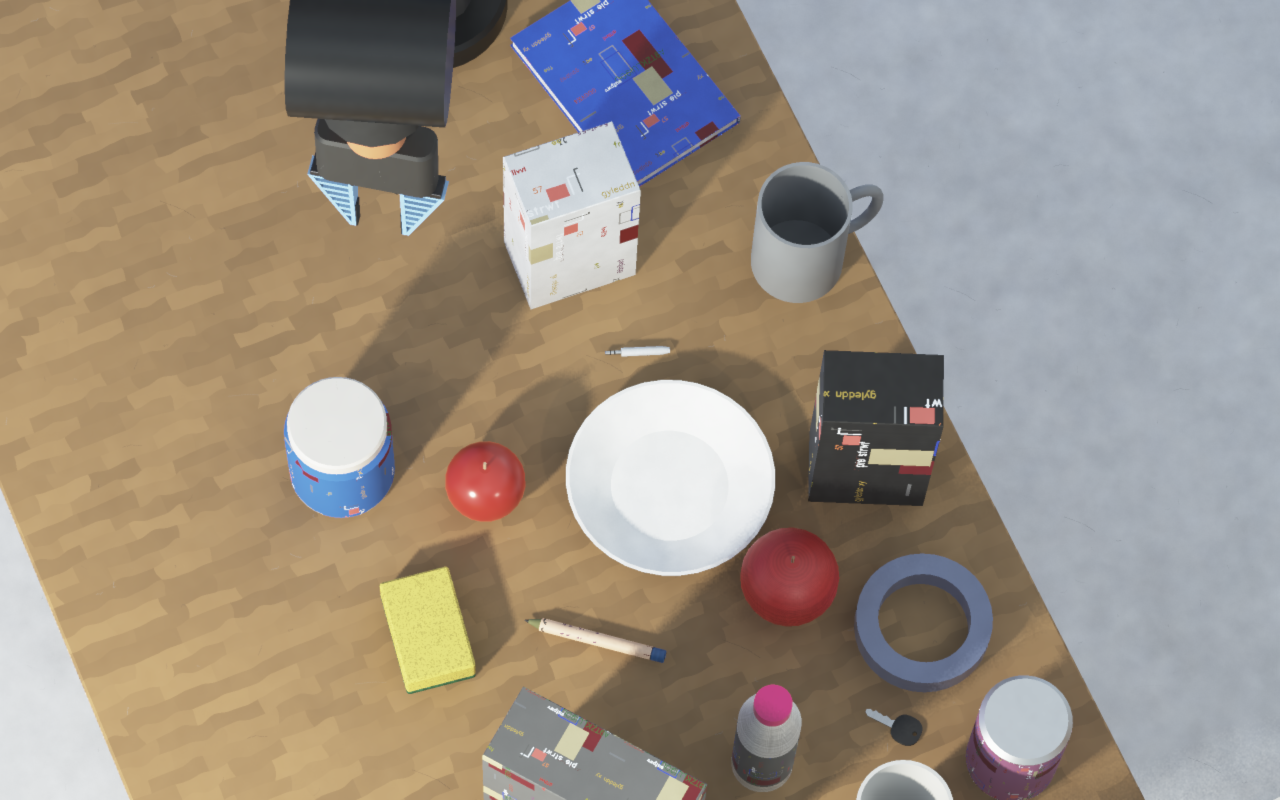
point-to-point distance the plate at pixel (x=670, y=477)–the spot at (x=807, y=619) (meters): 0.18
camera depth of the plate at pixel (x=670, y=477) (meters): 3.31
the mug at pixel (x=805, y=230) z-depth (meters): 3.40
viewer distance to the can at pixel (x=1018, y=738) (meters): 3.12
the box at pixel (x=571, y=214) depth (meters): 3.22
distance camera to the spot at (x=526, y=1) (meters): 3.48
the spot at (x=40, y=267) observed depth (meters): 3.37
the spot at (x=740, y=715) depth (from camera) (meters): 3.12
